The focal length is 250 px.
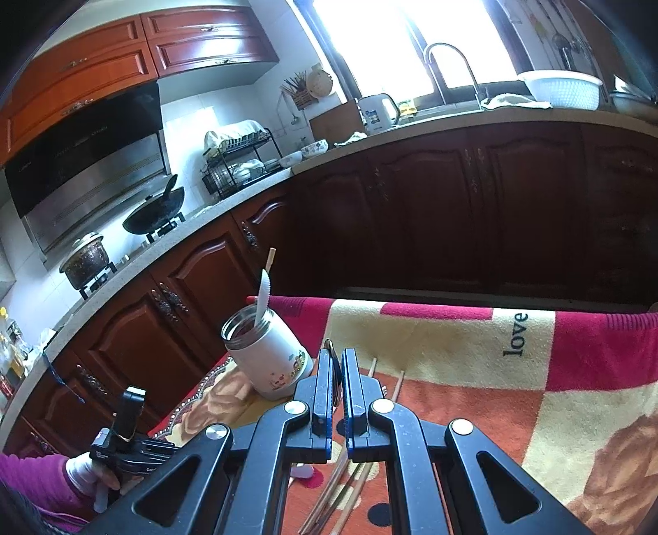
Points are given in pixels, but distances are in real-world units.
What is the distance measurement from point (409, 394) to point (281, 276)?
3.080 ft

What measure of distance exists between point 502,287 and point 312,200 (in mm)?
955

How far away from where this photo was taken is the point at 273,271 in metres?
1.112

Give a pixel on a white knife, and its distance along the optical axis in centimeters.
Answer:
[262,298], 33.9 centimeters

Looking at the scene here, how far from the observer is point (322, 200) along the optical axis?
1138 mm

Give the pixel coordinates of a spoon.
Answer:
[329,346]

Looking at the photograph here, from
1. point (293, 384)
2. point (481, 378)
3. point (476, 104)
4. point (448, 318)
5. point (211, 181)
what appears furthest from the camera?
point (211, 181)

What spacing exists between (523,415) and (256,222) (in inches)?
42.27

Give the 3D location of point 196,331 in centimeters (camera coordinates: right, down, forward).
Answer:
(-50.1, 14.7, 84.6)

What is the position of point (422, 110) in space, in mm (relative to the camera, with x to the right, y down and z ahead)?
(511, -1013, 1073)

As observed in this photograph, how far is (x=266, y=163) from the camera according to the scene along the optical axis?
1.397 metres

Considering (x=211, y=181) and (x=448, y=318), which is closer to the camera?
(x=448, y=318)

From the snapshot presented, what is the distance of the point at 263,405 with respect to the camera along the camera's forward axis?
0.369m

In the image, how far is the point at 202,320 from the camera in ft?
2.843

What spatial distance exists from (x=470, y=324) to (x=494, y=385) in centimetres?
8.3

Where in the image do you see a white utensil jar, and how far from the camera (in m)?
[267,350], 0.333 m

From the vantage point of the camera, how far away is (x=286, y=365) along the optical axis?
351 mm

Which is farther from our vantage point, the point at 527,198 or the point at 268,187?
the point at 268,187

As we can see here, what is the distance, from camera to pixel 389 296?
1285mm

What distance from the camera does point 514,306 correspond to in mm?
890
